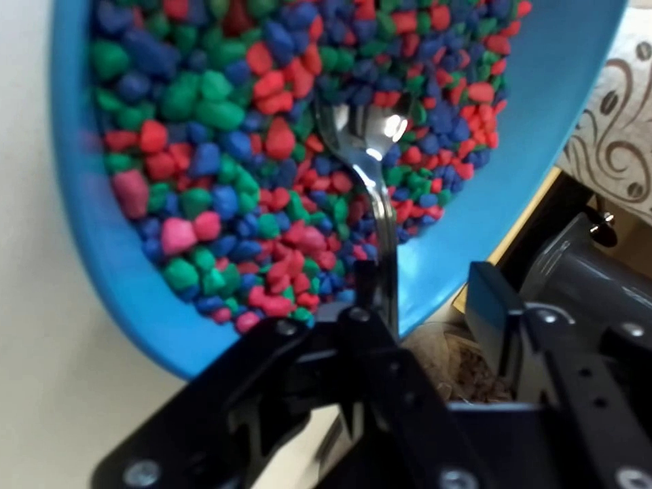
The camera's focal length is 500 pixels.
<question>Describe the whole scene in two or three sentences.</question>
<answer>A blue container holds many small red, green and blue pebbles, with a shiny metal spoon resting among them. Black gripper parts fill the bottom of the view. On the right are a dark grey object and a pale surface with brown swirls and coffee-bean shapes.</answer>
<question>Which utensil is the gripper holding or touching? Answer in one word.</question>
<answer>Spoon</answer>
<question>What's the camera depth reading for the point at [646, 121]? A rough figure will do.</question>
<answer>About 7 inches.</answer>
<question>Tell me the distance from the viewpoint to the silver spoon at [377, 197]. A rough figure will do.</question>
<answer>About 6 inches.</answer>
